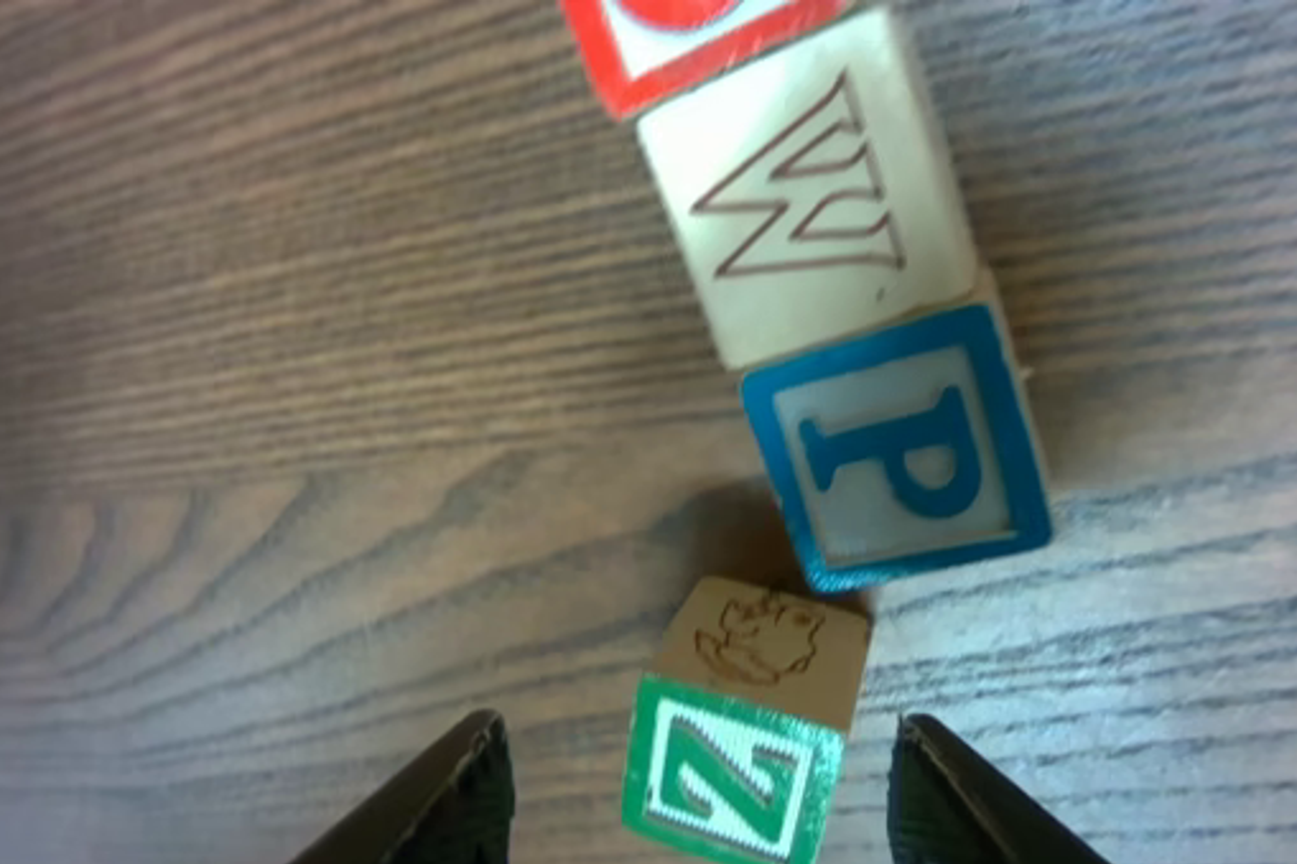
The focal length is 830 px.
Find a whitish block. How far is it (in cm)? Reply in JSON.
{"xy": [796, 154], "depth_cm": 8.7}
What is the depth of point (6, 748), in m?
0.233
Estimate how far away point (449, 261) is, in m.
0.139
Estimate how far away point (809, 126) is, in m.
0.086
